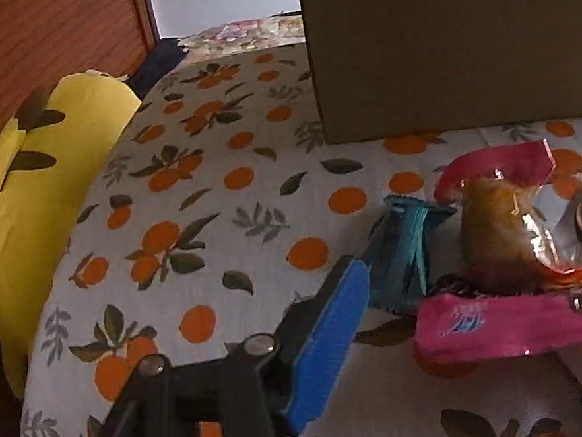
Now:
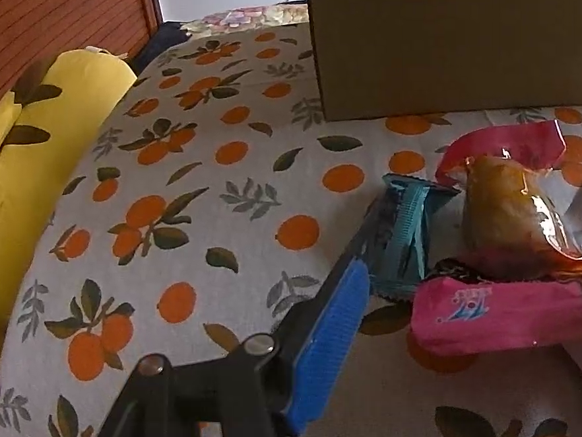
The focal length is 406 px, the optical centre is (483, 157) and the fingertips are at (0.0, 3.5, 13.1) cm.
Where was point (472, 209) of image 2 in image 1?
[468, 228]
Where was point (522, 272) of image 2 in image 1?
[514, 286]
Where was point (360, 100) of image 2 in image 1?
[359, 123]
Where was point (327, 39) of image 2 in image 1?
[325, 69]
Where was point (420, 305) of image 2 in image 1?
[423, 319]
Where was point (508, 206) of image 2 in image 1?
[500, 226]
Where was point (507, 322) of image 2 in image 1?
[502, 332]
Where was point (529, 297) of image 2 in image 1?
[522, 308]
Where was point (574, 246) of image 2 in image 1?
[564, 259]
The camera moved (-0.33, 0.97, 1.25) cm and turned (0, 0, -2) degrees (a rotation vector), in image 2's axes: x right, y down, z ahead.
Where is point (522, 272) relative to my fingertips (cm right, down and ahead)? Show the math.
Match in image 1: (514, 286)
Lens distortion: too large to triangulate
Estimated depth ≈ 13.8 cm
Right of the camera = (x − centre x) × depth / focal length = (522 − 483) × 13.8 / 406 = 1.3 cm
Down from the camera = (y − centre y) × depth / focal length = (272 − 157) × 13.8 / 406 = 3.9 cm
Offset = (right, down, depth) − fingertips = (1.3, 3.9, 13.8) − (0.0, 3.5, 13.1) = (1.3, 0.4, 0.7) cm
Between the fingers? maybe
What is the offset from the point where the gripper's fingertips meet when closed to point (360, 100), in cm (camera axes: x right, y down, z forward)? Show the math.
Match in image 1: (359, 123)
Lens distortion: small
Corrected for the turn = (359, 123) rotated by (0, 0, 2) degrees = (360, 119)
Shift in y = 119 − 100 = 19 px
Pixels from centre = 119 − 157 = -38 px
Depth = (focal length × move down − pixels from centre × move ahead) / shift = (406 × 0.97 − (-38) × 1.25) / 19 = (393.82 − (-47.5)) / 19 = 441.32 / 19 = 23.2 cm
Right of the camera ≈ -7.3 cm
Down from the camera ≈ -3.4 cm
Offset = (right, down, depth) − fingertips = (-7.3, -3.4, 23.2) − (0.0, 3.5, 13.1) = (-7.3, -6.9, 10.1) cm
Between the fingers? no
